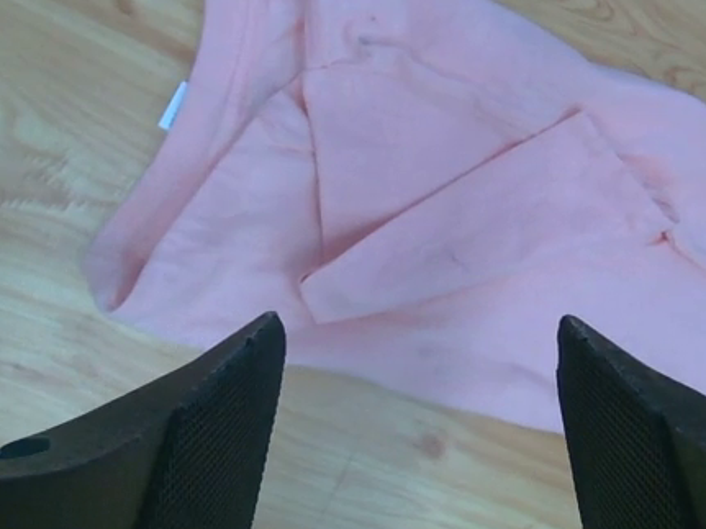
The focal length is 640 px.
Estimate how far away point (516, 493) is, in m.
0.370
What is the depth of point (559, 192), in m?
0.365
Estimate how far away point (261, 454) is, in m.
0.125
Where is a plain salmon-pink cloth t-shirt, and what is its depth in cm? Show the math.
Location: (397, 169)
Opposite edges: (490, 414), (628, 76)
Apparent span = √((628 − 490)² + (414 − 76)²) = 365 px
Physical span ≈ 21.1 cm
Depth = focal length × physical span / apparent span = 640 × 21.1 / 365 = 37.0 cm
